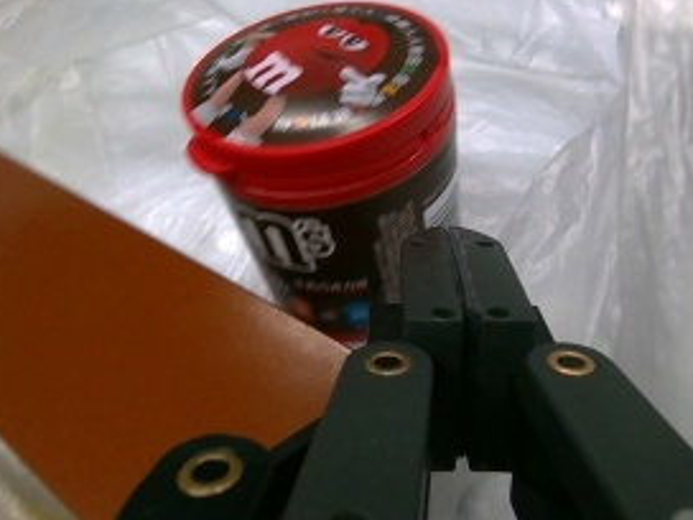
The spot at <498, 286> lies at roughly 86 millimetres from the camera.
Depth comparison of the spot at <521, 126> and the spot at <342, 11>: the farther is the spot at <521, 126>.
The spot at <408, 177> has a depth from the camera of 126 millimetres.
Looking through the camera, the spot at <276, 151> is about 115 millimetres away.
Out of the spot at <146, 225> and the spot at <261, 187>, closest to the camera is the spot at <261, 187>.
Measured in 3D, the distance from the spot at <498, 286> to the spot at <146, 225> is 163 millimetres.
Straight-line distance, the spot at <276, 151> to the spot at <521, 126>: 130 millimetres.
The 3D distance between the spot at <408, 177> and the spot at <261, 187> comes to 33 millimetres.
